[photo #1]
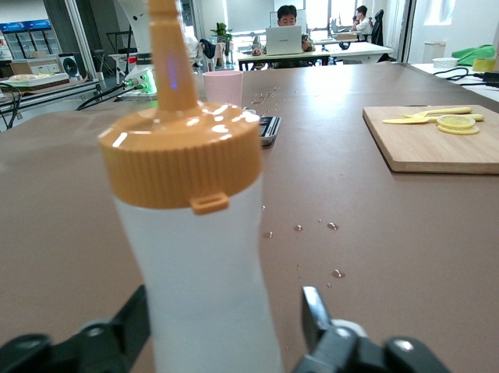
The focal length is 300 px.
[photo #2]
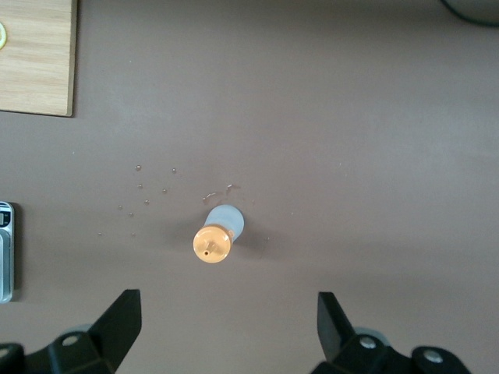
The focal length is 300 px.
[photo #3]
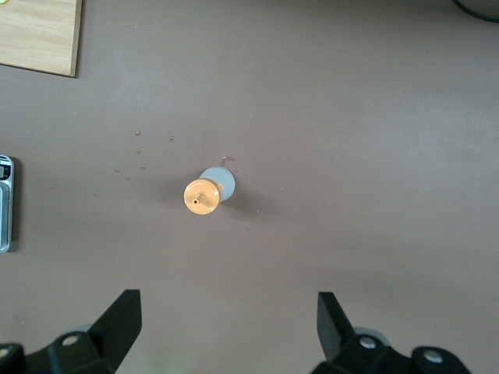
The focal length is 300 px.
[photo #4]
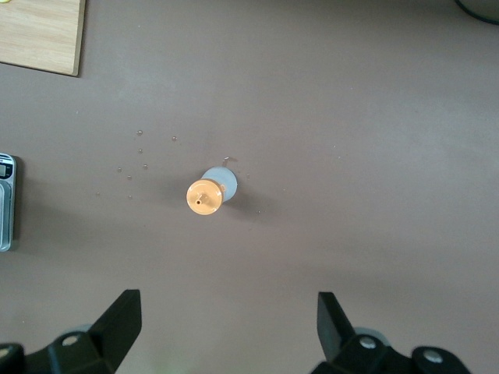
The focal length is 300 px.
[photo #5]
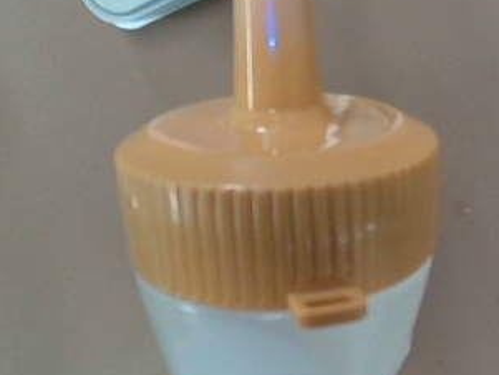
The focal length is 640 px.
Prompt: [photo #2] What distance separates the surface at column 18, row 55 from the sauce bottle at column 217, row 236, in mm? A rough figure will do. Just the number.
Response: 512

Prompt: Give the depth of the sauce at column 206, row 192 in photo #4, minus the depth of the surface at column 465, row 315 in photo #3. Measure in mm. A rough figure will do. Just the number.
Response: -182

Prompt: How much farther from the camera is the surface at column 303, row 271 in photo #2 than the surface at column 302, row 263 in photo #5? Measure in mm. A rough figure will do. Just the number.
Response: 504

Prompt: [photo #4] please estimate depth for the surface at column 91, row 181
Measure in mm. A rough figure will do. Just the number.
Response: 615

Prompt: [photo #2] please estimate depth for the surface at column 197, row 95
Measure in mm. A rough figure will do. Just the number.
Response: 565

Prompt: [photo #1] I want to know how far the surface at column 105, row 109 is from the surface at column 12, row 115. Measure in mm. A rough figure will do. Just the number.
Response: 793

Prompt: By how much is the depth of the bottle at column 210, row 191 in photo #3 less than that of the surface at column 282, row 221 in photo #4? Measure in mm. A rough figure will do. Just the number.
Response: 167

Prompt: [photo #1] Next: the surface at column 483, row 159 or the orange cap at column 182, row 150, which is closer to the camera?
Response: orange cap at column 182, row 150

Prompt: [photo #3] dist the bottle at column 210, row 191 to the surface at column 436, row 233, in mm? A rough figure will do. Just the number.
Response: 471

